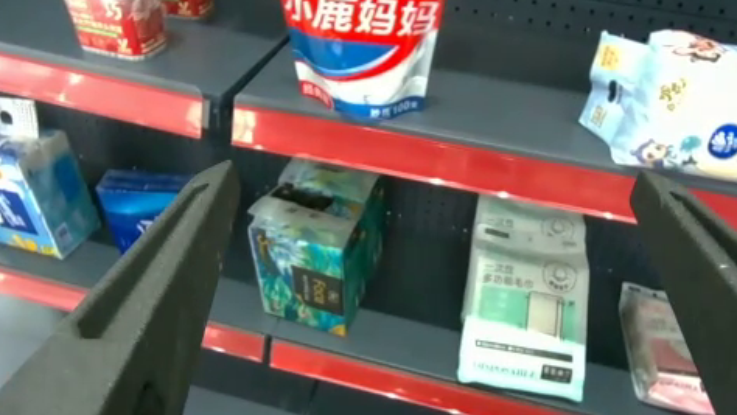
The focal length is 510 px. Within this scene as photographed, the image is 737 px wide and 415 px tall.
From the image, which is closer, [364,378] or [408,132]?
[408,132]

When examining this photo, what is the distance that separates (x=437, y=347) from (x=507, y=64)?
0.407m

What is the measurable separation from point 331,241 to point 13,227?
19.88 inches

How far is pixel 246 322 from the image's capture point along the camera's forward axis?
0.755m

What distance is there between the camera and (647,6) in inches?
23.85

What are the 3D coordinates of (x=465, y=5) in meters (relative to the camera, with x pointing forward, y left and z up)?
(0.666, -0.127, 0.264)

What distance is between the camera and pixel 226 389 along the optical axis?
103.5 centimetres

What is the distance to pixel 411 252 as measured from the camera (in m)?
0.880

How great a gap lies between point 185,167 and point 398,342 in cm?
47.0

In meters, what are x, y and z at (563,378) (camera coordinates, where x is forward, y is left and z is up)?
(0.685, -0.265, -0.232)

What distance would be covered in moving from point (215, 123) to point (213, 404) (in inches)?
27.58

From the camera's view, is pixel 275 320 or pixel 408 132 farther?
pixel 275 320

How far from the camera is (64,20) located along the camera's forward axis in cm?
58.9

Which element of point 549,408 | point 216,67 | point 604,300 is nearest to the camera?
point 216,67

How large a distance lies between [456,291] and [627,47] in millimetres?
493

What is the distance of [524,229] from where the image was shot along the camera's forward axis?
30.23 inches

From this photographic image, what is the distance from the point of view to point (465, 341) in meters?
0.702

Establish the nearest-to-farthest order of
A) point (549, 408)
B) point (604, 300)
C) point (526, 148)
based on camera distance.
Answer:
point (526, 148) → point (549, 408) → point (604, 300)

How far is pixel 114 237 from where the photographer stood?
79.8 cm

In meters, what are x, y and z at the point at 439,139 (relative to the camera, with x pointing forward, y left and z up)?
(0.466, -0.065, 0.062)

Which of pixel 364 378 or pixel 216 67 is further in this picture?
pixel 364 378

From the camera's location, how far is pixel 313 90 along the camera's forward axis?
0.499 metres

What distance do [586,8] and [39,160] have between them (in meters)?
0.759
